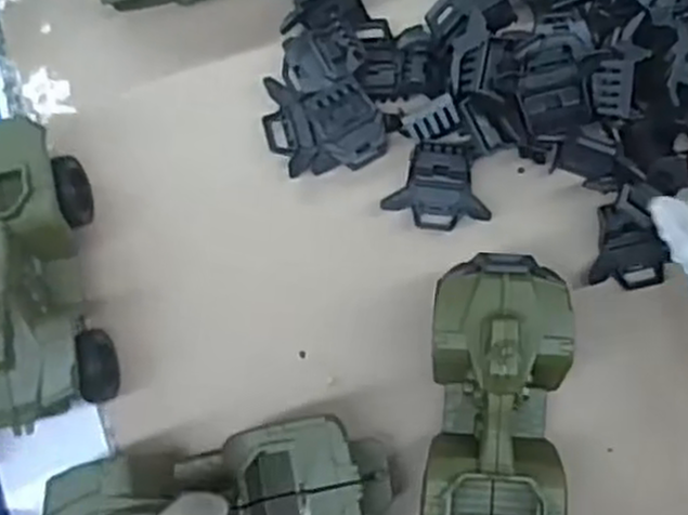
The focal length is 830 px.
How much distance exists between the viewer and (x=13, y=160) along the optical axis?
51.7 cm

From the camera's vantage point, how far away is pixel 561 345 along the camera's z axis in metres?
0.45

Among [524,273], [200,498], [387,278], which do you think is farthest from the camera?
[387,278]

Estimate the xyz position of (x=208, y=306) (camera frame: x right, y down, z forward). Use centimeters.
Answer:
(-8.6, 3.2, 54.7)

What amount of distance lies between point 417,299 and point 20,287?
236 mm

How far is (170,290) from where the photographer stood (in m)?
0.55

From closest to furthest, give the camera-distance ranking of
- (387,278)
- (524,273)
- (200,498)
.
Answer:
(200,498)
(524,273)
(387,278)

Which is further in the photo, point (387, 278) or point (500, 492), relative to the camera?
point (387, 278)

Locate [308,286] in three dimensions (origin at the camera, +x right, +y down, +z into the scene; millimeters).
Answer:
(-22, 19, 543)

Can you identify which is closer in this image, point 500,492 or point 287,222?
point 500,492

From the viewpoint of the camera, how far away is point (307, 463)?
0.46m

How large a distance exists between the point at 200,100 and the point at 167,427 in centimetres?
21.3

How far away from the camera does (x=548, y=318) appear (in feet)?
1.50

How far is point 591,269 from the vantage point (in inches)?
20.26

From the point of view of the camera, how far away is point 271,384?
1.758 ft

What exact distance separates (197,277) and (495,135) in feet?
0.69

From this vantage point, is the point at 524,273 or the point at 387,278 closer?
the point at 524,273

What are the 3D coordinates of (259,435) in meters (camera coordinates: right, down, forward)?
(-0.045, 0.098, 0.464)

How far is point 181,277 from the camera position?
551 millimetres

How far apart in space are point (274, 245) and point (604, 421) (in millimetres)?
239

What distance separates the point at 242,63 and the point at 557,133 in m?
0.21

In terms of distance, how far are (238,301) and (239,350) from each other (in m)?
0.03

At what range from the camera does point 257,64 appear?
22.09 inches
